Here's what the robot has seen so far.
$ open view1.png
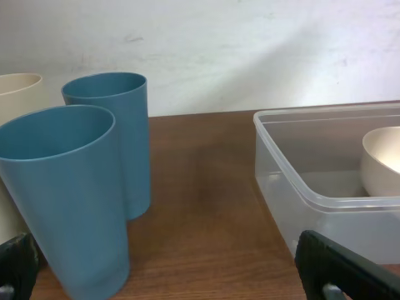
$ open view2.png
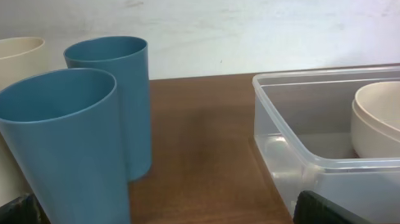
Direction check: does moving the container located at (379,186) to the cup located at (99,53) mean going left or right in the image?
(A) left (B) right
(A)
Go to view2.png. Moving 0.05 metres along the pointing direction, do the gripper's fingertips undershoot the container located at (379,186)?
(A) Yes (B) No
(A)
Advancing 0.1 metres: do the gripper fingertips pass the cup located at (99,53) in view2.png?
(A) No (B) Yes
(A)
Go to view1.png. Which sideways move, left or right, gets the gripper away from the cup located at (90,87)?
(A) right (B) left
(A)
